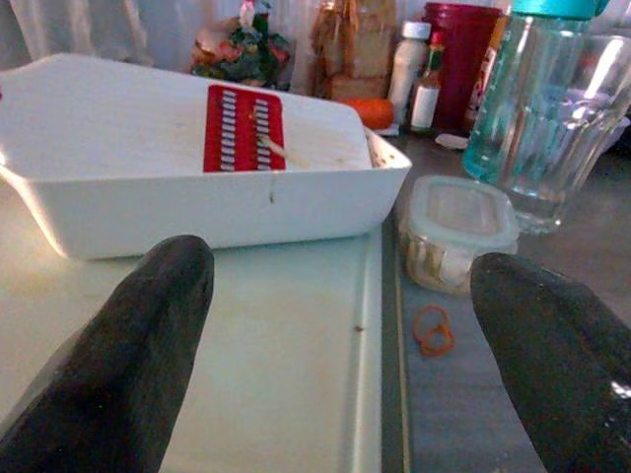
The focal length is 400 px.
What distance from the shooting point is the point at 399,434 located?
0.15 meters

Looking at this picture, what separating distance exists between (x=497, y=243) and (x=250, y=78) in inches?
14.88

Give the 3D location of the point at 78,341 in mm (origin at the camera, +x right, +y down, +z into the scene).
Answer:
(-36, 16, 60)

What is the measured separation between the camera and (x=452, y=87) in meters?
0.53

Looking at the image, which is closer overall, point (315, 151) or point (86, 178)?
point (86, 178)

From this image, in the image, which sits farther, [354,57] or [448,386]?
[354,57]

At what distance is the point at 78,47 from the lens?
0.62 metres

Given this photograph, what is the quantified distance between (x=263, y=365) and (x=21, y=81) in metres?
0.20

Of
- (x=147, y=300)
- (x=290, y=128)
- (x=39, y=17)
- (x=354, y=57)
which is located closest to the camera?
(x=147, y=300)

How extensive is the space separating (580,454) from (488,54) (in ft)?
1.83

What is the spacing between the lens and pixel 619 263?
0.30m

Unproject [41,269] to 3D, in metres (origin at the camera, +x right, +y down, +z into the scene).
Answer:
(-0.144, 0.018, 0.207)

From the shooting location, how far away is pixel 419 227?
0.24 meters

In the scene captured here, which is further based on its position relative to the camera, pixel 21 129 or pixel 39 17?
pixel 39 17

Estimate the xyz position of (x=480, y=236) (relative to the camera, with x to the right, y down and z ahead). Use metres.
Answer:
(0.096, 0.000, 0.230)

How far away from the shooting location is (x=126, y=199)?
0.19m

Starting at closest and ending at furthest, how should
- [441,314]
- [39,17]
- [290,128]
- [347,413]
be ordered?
[347,413] → [441,314] → [290,128] → [39,17]

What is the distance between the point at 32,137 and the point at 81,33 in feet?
1.77

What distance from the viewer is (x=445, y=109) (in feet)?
1.79

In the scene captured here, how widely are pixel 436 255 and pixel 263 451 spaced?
0.14 metres

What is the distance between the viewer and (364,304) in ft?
0.68

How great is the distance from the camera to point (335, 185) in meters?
0.22
